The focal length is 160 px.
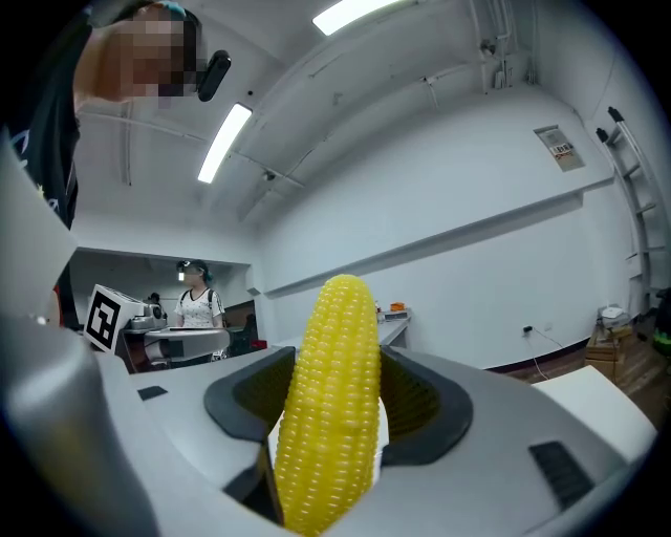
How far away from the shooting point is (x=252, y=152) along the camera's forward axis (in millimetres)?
1857

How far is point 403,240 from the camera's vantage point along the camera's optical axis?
1.530m

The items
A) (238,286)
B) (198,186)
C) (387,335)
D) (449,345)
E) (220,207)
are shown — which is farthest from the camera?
(238,286)

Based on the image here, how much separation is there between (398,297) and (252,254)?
9.664 feet

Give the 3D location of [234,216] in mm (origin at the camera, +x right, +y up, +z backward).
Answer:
(-2167, 1092, -2933)

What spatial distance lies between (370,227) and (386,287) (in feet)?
2.325

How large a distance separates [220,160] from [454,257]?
8.979ft

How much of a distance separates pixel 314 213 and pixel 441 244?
5.762 feet

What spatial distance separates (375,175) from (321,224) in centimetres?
97.8

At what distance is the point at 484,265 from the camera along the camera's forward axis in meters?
1.131

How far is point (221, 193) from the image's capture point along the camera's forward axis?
2405 mm

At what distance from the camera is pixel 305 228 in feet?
7.854

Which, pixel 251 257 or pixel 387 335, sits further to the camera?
pixel 251 257

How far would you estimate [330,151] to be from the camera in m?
1.962

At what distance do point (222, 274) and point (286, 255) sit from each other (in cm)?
399.3

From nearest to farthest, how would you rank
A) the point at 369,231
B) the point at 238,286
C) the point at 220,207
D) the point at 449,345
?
1. the point at 449,345
2. the point at 369,231
3. the point at 220,207
4. the point at 238,286

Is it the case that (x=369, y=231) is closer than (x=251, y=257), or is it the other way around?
(x=369, y=231)

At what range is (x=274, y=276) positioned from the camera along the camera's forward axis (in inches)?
112.17

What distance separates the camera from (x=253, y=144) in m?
1.734

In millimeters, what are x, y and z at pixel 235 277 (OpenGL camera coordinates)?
(-3004, -276, -4236)

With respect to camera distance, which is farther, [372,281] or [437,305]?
[372,281]

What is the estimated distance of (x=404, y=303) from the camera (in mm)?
1576

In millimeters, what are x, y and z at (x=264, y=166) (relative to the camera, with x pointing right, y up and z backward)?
(-1012, 1434, -1895)
